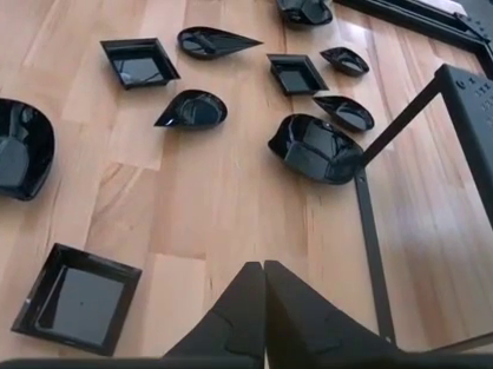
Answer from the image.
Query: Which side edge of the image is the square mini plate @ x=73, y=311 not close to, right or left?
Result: right
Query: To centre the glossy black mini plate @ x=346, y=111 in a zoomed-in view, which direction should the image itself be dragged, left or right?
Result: left
